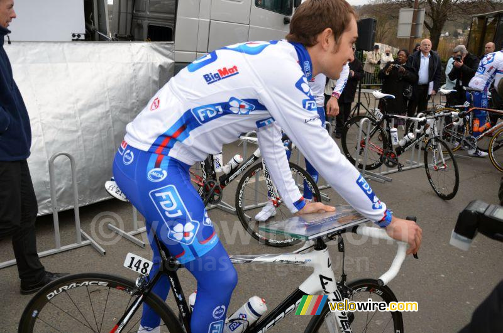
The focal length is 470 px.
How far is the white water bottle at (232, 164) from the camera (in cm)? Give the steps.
Edge pixels: (223, 172), (241, 156)
Real size ≈ 23.7 cm
Size in the image = √((241 − 223)² + (172 − 156)²) = 24 px
Depth = focal length × real size / size in the image = 470 × 23.7 / 24 = 464.1 cm
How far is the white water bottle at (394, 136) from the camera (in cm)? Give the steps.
Edge pixels: (393, 127), (395, 145)
Real size ≈ 27.4 cm
Size in the image = √((395 − 393)² + (145 − 127)²) = 18 px
Depth = focal length × real size / size in the image = 470 × 27.4 / 18 = 715.4 cm
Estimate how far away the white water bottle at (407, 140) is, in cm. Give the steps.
Edge pixels: (398, 145), (413, 134)
Real size ≈ 29.1 cm
Size in the image = √((413 − 398)² + (145 − 134)²) = 19 px
Depth = focal length × real size / size in the image = 470 × 29.1 / 19 = 719.8 cm
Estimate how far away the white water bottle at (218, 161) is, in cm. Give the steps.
Edge pixels: (219, 152), (221, 173)
Real size ≈ 19.8 cm
Size in the image = √((221 − 219)² + (173 − 152)²) = 21 px
Depth = focal length × real size / size in the image = 470 × 19.8 / 21 = 443.1 cm
